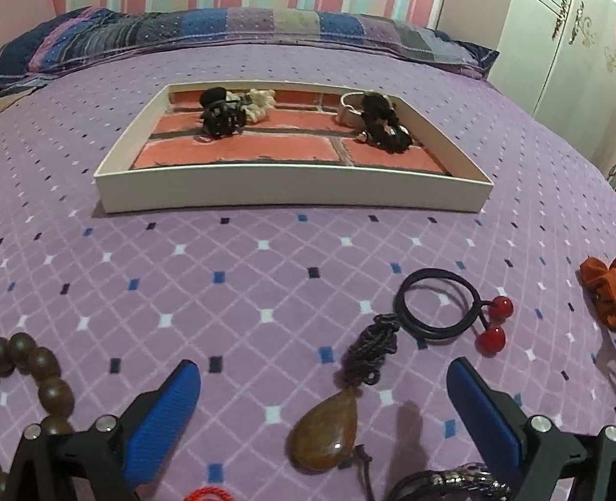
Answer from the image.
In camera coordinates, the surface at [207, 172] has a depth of 189 mm.
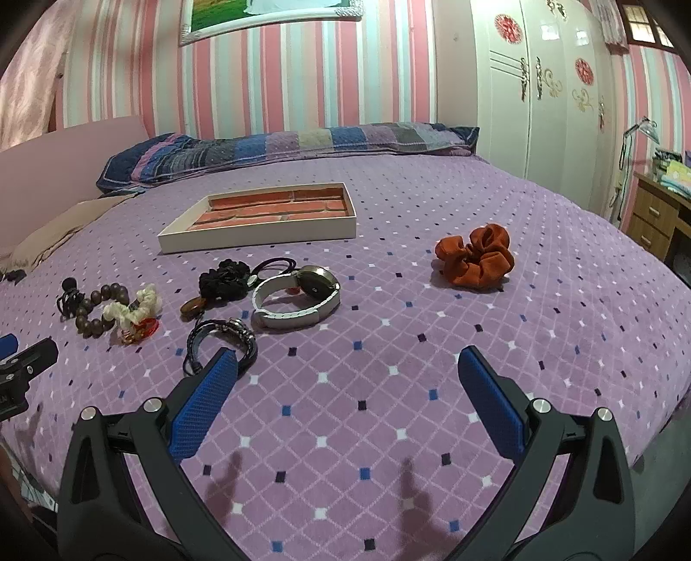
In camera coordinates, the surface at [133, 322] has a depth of 194 mm.
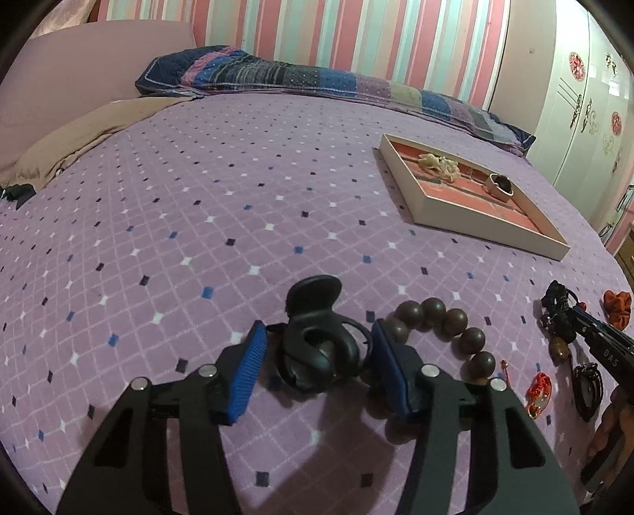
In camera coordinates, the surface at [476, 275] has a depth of 197 mm.
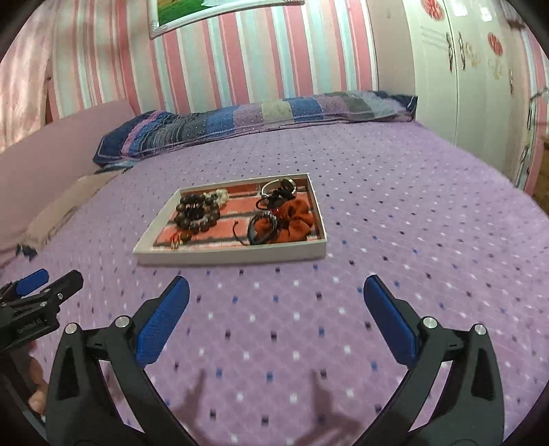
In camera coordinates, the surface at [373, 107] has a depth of 1066 mm.
